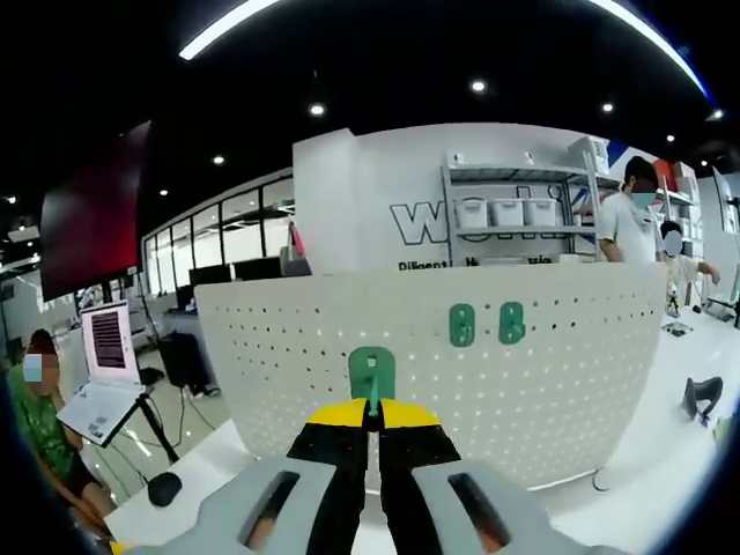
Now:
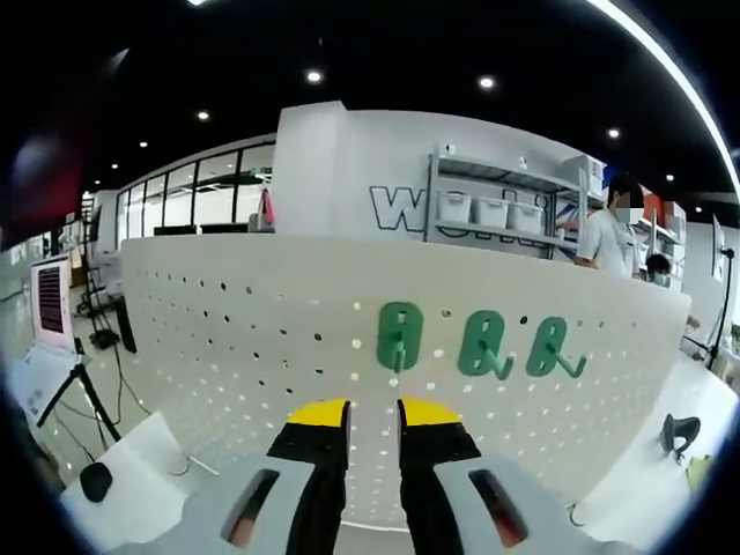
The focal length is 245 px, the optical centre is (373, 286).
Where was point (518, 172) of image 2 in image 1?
[526, 169]
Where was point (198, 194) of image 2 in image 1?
[225, 233]
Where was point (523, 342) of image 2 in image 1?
[490, 320]
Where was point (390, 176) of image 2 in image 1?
[407, 193]
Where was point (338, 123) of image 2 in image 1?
[348, 149]
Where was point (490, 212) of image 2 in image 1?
[506, 212]
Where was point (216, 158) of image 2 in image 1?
[238, 198]
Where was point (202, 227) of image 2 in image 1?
[235, 265]
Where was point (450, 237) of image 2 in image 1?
[474, 242]
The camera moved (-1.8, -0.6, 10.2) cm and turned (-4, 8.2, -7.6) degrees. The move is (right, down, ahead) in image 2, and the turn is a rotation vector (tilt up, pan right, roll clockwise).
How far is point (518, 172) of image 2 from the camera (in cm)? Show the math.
Match in image 1: (526, 169)
Lens distortion: too large to triangulate
Estimated depth ≈ 169.5 cm
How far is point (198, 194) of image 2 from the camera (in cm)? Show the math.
Match in image 1: (225, 233)
Lens distortion: too large to triangulate
Estimated depth ≈ 321.8 cm
